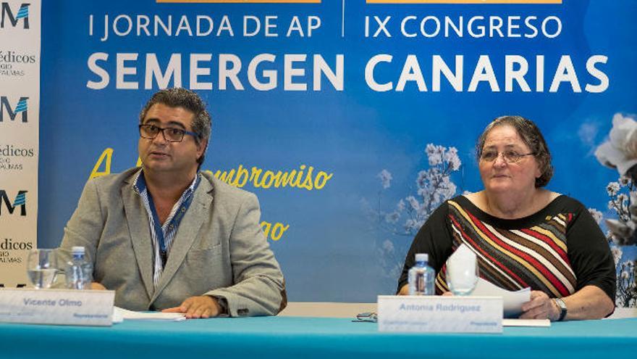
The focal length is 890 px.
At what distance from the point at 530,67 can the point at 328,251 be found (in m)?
1.41

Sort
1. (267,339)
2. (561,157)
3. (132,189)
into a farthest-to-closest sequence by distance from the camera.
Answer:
(561,157) > (132,189) > (267,339)

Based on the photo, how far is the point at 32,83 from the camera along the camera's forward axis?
4.66 metres

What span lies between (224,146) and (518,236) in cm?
197

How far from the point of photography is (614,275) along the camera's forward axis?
3010mm

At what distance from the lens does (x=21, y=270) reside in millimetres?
4648

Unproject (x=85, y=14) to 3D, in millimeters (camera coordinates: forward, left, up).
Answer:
(4734, 1246, 877)

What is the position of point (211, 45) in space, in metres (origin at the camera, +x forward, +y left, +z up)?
(4.69, 0.57, 0.71)

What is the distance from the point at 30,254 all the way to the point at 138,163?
234cm

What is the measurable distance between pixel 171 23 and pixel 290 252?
137 centimetres

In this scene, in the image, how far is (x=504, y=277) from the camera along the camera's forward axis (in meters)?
3.12

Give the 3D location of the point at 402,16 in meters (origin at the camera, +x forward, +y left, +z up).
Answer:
(4.63, -0.44, 0.85)

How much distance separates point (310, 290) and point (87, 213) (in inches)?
70.6

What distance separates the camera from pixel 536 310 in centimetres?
256

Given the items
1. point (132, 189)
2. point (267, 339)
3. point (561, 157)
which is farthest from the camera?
point (561, 157)

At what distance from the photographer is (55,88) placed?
4.70 m

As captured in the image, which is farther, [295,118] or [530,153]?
[295,118]

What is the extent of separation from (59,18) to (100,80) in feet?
1.31

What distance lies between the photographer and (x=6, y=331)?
6.74 ft

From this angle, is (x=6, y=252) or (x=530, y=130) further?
(x=6, y=252)

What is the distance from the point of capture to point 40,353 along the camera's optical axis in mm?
2033

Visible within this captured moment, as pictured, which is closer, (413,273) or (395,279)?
(413,273)

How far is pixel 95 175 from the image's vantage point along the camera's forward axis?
4684mm
